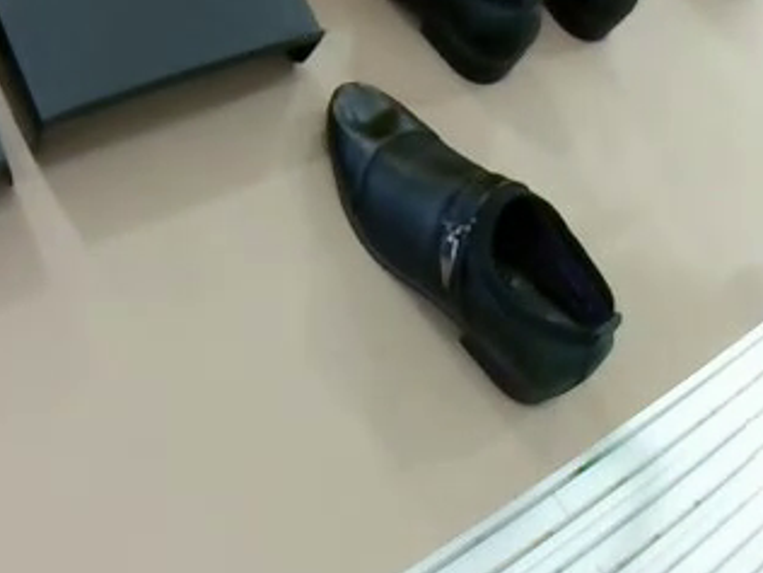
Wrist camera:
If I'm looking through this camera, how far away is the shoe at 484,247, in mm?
543 millimetres
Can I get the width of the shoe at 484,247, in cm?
10.0 centimetres
